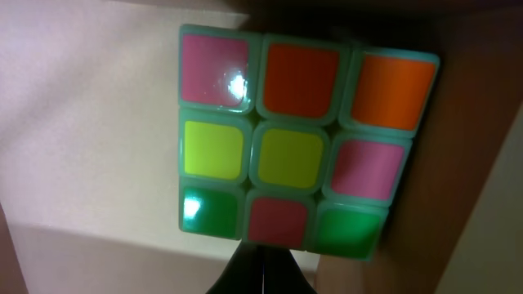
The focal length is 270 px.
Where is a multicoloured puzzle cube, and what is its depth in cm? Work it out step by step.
Location: (289, 182)
Edges: (179, 130), (407, 157)
Size in pixels = √((407 - 179)² + (157 - 130)²) = 230 px
Physical size ≈ 5.4 cm
Depth = focal length · physical size / size in pixels = 270 · 5.4 / 230 = 6.3 cm
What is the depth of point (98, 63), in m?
0.12
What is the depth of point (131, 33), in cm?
11.2
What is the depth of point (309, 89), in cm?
5.8
